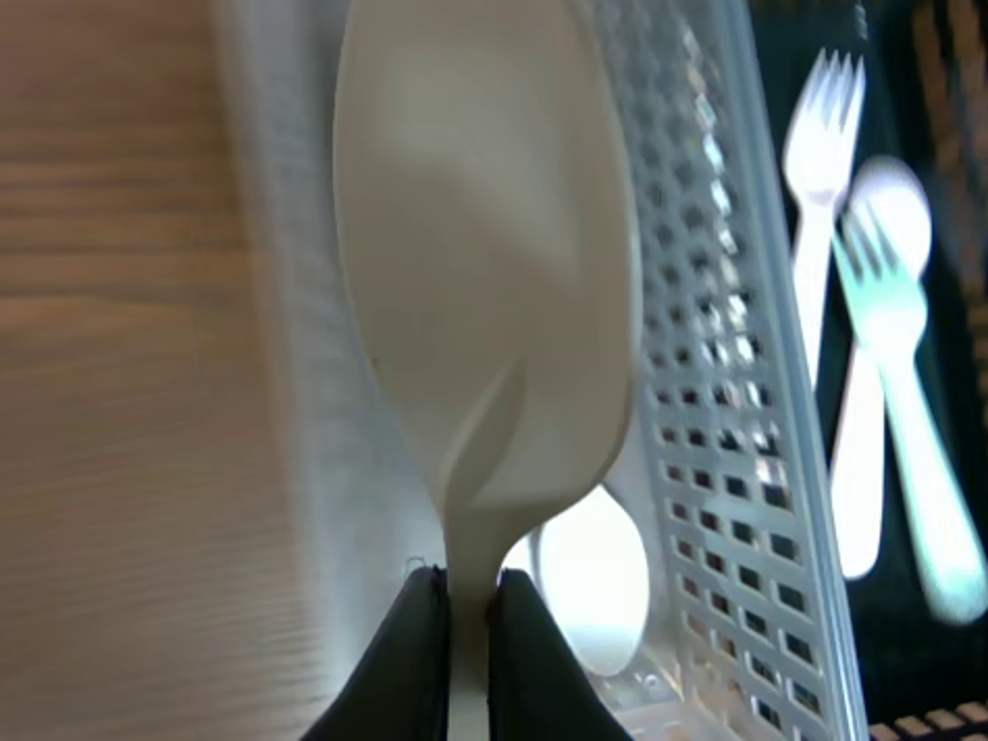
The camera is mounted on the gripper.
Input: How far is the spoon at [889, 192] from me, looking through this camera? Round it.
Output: Estimated at 0.26 m.
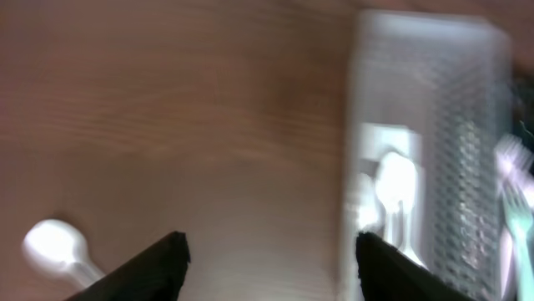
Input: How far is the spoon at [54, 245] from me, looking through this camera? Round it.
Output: Estimated at 0.32 m.
